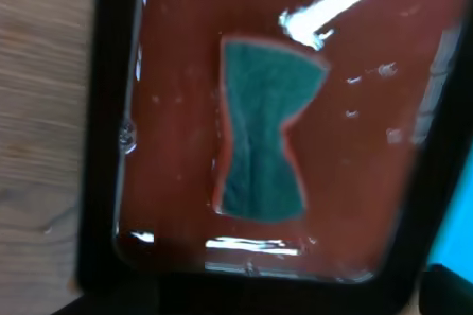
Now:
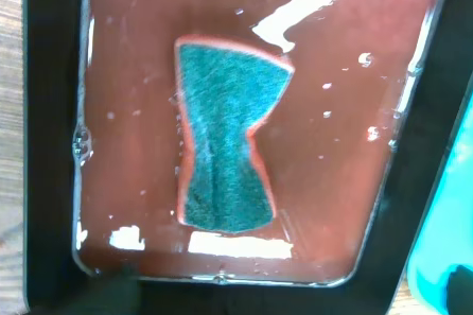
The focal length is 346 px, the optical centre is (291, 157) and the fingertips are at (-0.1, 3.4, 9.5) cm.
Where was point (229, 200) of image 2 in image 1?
[265, 191]
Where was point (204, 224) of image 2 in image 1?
[240, 213]
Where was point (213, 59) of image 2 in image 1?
[256, 56]
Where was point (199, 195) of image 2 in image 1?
[237, 185]
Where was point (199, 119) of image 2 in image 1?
[240, 113]
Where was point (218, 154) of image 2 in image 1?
[257, 146]
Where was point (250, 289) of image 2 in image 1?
[278, 282]
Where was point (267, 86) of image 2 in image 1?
[303, 83]
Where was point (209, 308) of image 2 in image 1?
[239, 298]
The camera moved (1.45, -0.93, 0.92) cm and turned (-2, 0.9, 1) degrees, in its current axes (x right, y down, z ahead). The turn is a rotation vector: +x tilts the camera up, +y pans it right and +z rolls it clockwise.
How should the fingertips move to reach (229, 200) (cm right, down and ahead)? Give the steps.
Match in image 1: (265, 191)
Lens distortion: small
With the camera's turn undone = (265, 191) rotated by (2, -0.9, -1) degrees = (260, 179)
Parallax in x = 260 − 229 = 31 px
Pixels from centre = 260 − 291 = -31 px
Depth = (focal length × move right − pixels from centre × move ahead) / parallax = (346 × 1.45 − (-31) × 0.92) / 31 = (501.7 − (-28.52)) / 31 = 530.22 / 31 = 17.1 cm
Right of the camera = (x − centre x) × depth / focal length = (229 − 291) × 17.1 / 346 = -3.1 cm
Down from the camera = (y − centre y) × depth / focal length = (200 − 157) × 17.1 / 346 = 2.1 cm
From the fingertips = (right, down, depth) − fingertips = (-3.1, 2.1, 17.1) − (-0.1, 3.4, 9.5) = (-3.0, -1.3, 7.6) cm
Between the fingers? no
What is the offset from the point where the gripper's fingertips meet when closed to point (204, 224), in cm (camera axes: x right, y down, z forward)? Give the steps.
Match in image 1: (240, 213)
Lens distortion: small
With the camera's turn undone = (240, 213) rotated by (2, -0.9, -1) degrees = (236, 202)
Parallax in x = 236 − 204 = 32 px
Pixels from centre = 236 − 291 = -55 px
Depth = (focal length × move right − pixels from centre × move ahead) / parallax = (346 × 1.45 − (-55) × 0.92) / 32 = (501.7 − (-50.6)) / 32 = 552.3 / 32 = 17.3 cm
Right of the camera = (x − centre x) × depth / focal length = (204 − 291) × 17.3 / 346 = -4.4 cm
Down from the camera = (y − centre y) × depth / focal length = (224 − 157) × 17.3 / 346 = 3.4 cm
From the fingertips = (right, down, depth) − fingertips = (-4.4, 3.4, 17.3) − (-0.1, 3.4, 9.5) = (-4.3, 0.0, 7.8) cm
Between the fingers? no
